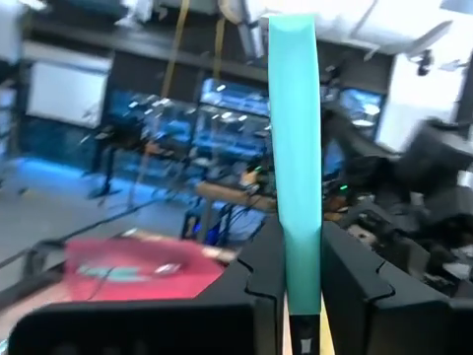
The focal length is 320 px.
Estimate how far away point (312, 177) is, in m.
0.09
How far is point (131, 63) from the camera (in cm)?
430.1
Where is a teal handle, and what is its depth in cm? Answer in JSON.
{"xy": [294, 68], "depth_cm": 8.9}
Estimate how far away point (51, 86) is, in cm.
433.8
